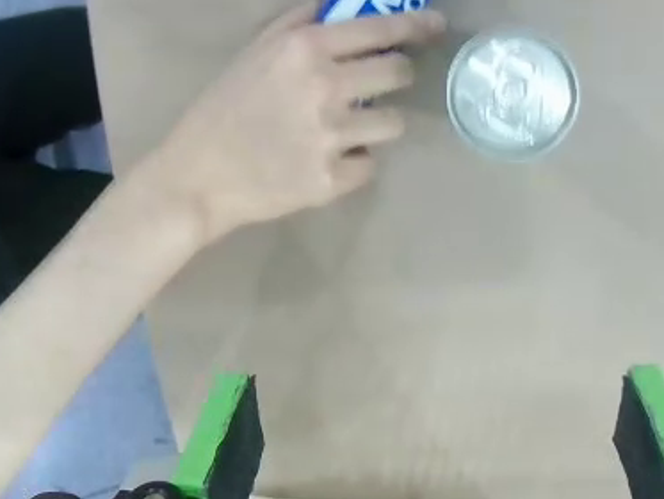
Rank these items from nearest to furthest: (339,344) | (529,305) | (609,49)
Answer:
(609,49), (529,305), (339,344)

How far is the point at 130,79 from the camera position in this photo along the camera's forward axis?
0.42 metres

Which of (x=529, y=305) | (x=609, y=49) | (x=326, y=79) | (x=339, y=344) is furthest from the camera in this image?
(x=339, y=344)

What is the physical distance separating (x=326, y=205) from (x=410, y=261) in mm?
63

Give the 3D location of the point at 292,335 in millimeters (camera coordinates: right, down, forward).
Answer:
(-27, 59, 440)

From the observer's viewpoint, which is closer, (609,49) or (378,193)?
(609,49)

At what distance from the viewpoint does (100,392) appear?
1677mm

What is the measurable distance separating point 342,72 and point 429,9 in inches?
3.42

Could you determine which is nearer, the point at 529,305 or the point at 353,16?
the point at 353,16

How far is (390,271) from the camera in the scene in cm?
40.9

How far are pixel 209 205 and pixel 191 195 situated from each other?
0.035ft

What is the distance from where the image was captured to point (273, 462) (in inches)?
18.69

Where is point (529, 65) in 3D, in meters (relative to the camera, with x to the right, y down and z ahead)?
(0.076, -0.071, 0.235)

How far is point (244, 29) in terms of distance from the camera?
392 millimetres

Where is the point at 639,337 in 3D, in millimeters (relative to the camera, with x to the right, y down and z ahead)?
(194, 59, 376)

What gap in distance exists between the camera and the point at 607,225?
364 mm

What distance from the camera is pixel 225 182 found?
322 millimetres

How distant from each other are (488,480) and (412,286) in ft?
0.51

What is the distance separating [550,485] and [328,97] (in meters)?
0.31

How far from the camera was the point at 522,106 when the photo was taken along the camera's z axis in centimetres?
23.8

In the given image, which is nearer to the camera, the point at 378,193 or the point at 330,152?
the point at 330,152

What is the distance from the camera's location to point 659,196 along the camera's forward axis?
0.35 m

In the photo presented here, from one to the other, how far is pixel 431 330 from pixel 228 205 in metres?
0.16
